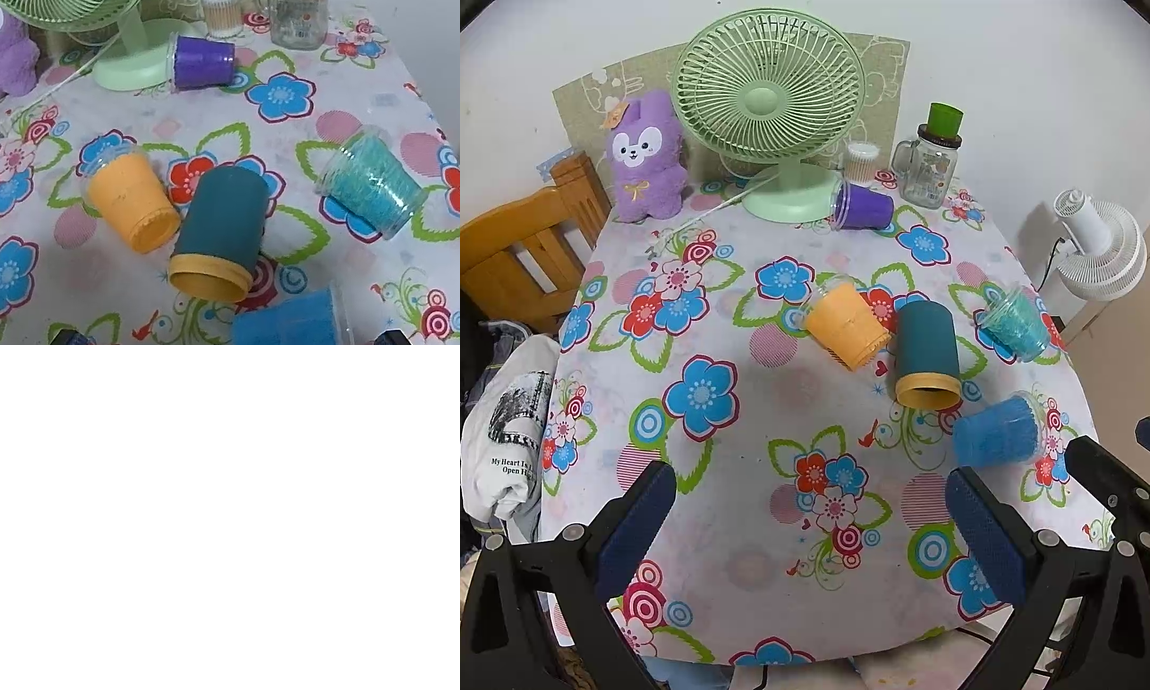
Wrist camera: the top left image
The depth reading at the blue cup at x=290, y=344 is 24.2 cm.
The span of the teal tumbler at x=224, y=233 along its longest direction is 11.8 cm.
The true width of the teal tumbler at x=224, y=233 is 6.6 cm.
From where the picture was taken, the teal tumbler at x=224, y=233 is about 30.1 cm away.
